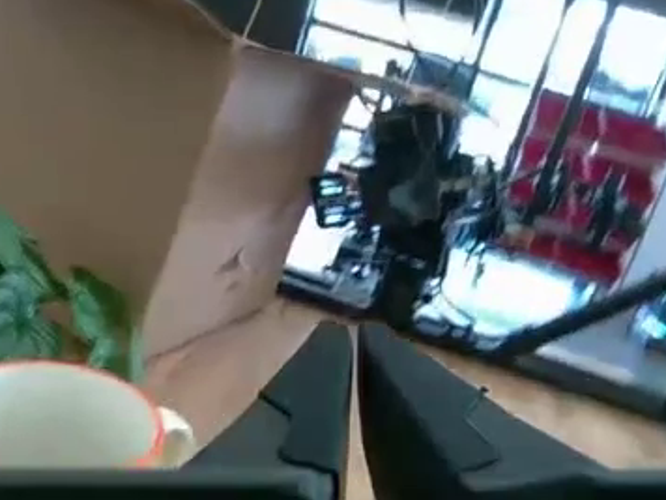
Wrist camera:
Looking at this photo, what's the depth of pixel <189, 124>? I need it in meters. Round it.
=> about 0.42 m
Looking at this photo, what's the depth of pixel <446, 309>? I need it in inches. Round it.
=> about 30 in
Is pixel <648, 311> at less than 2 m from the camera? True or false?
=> true
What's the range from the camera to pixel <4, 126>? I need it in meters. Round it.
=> about 0.46 m
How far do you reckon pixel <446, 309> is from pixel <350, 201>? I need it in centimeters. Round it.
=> about 21 cm
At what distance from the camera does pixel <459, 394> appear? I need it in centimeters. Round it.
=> about 8 cm
